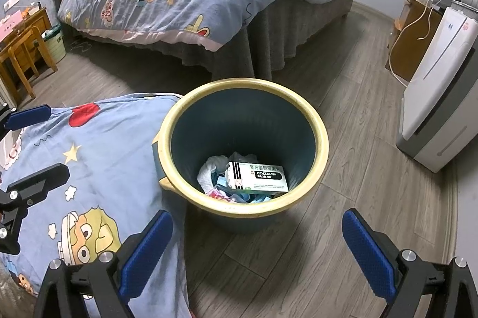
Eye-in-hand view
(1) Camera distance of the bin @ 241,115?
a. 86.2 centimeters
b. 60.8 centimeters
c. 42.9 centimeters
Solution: c. 42.9 centimeters
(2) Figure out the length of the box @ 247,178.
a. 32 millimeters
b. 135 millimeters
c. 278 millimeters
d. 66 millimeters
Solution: b. 135 millimeters
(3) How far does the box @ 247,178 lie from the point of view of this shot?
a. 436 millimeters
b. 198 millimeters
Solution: a. 436 millimeters
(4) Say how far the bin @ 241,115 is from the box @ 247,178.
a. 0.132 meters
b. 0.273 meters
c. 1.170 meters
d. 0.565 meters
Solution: a. 0.132 meters
